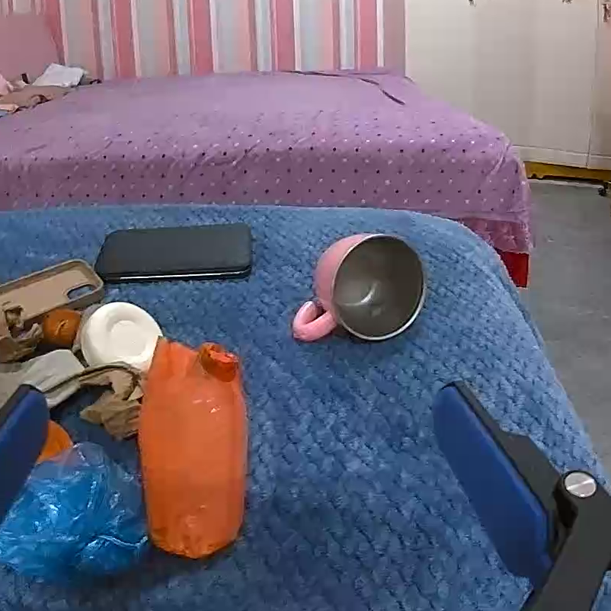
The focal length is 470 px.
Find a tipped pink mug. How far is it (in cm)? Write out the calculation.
Location: (363, 293)
Edge pixels: (359, 234), (359, 340)
Span in the image = 340 − 234 = 106 px
Actual span ≈ 7.8 cm
Depth = focal length × actual span ÷ span in the image = 470 × 7.8 ÷ 106 = 34.6 cm
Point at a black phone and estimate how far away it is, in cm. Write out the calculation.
Location: (174, 252)
Edge pixels: (97, 257), (252, 249)
Span in the image = √((252 − 97)² + (257 − 249)²) = 155 px
Actual span ≈ 15.5 cm
Depth = focal length × actual span ÷ span in the image = 470 × 15.5 ÷ 155 = 47.0 cm
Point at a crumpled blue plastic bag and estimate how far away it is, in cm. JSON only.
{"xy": [74, 514], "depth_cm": 16.6}
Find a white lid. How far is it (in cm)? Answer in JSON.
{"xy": [121, 334], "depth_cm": 31.7}
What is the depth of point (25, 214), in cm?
57.6
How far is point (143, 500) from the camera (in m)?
0.20
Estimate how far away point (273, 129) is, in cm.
109.7
